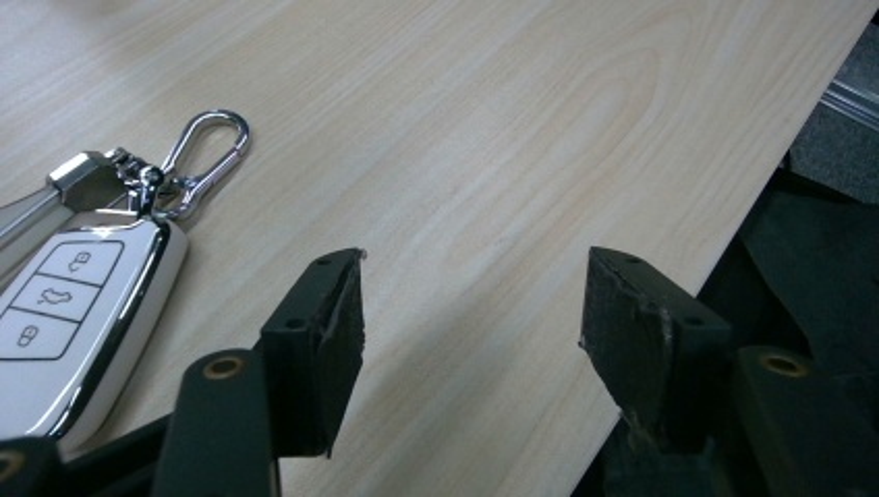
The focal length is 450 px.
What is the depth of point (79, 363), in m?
0.11
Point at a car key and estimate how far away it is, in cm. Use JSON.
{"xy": [83, 299], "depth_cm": 12.0}
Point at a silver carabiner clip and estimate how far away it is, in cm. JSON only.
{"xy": [191, 187], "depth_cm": 14.6}
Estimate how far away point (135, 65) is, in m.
0.17
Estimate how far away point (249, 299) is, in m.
0.14
